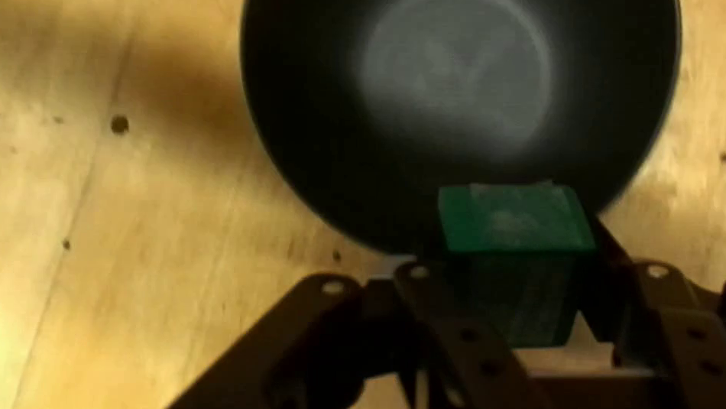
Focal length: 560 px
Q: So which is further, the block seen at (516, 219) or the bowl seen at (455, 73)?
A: the bowl
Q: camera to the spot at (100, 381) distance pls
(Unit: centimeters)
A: 32.5cm
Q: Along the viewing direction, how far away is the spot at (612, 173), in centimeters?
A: 23.6cm
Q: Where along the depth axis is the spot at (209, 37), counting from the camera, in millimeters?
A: 326mm
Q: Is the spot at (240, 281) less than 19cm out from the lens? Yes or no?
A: no
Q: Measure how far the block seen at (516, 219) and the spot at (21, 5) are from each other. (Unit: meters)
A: 0.334m
